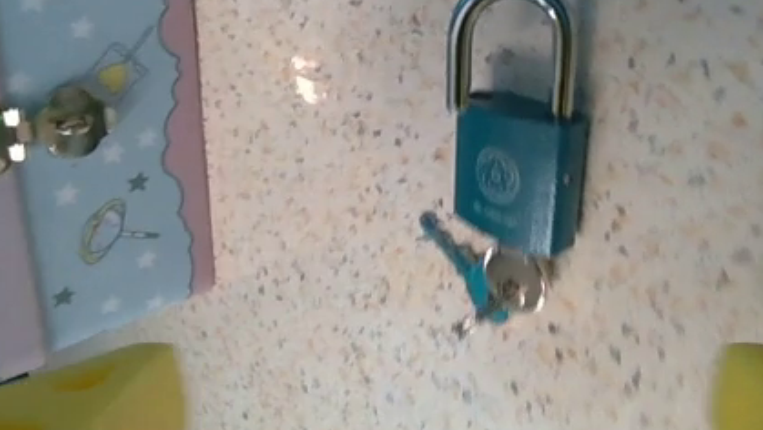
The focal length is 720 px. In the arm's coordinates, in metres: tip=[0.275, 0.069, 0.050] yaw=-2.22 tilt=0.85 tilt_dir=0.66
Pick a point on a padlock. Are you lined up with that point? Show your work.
Padlock: at (521, 144)
Where the gripper would land if it went straight down: (634, 272)
Gap right in the picture ≈ -0.017 m
Gap up in the picture ≈ 0.021 m
Picture right, in the arm's axes = (cos(yaw), sin(yaw)) = (cos(-2.22), sin(-2.22)) = (-0.605, -0.797)
Picture up, in the arm's axes = (-sin(yaw), cos(yaw)) = (0.797, -0.605)
Move = gap right * picture right + gap up * picture up = -0.017 * (-0.605, -0.797) + 0.021 * (0.797, -0.605) = (0.027, 0.001) m
Goal = tip + move = (0.275, 0.069) + (0.027, 0.001) = (0.302, 0.070) m
Length of the move = sqrt(0.027^2 + 0.001^2) = 0.027 m
Lined up (within 0.02 m)? 0.027 >= 0.02, so no
